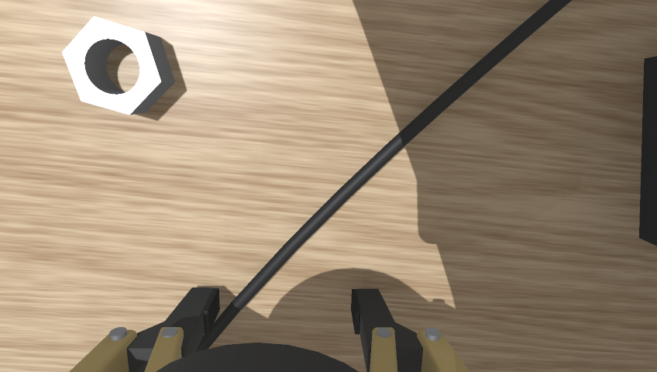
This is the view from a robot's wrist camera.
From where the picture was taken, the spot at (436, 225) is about 6 inches away.
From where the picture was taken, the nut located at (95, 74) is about 5 inches away.
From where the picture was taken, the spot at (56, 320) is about 6 inches away.
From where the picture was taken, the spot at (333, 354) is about 6 inches away.
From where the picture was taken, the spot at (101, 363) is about 4 inches away.
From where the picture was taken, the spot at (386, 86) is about 5 inches away.
